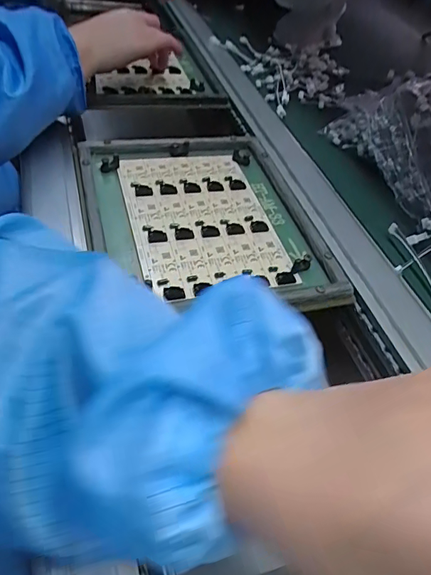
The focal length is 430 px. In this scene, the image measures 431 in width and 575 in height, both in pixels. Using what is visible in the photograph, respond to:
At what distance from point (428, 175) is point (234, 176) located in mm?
196

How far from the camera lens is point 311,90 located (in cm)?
59.8

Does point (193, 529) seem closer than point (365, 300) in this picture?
Yes

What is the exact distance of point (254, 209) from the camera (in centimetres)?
42.4

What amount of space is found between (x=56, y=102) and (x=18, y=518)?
0.365 m

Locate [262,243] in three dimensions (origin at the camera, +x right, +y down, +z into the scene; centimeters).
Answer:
(4.2, -4.0, 39.4)

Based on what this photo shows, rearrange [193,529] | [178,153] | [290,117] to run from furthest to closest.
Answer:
[290,117] → [178,153] → [193,529]

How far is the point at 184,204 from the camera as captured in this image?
1.355 ft

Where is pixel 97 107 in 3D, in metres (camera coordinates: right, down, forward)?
(-0.142, -0.216, 0.518)

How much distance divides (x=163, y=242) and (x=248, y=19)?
657mm

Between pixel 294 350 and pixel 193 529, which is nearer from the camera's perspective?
pixel 193 529

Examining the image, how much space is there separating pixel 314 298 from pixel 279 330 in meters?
0.187

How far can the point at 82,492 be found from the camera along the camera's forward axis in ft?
0.461

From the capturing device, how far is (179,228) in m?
0.384

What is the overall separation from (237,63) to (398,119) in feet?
0.923

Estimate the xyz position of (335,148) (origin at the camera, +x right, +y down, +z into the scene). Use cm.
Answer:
(14.8, -17.1, 53.3)

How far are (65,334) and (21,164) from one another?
294mm

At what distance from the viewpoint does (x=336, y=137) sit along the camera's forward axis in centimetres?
53.1

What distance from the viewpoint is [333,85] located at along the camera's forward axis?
2.059 feet

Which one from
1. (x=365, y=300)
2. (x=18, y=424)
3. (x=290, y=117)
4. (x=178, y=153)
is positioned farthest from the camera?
(x=290, y=117)

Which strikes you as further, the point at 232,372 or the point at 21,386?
the point at 21,386

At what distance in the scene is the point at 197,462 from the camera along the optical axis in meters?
0.144

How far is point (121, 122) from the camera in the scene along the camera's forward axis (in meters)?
0.543
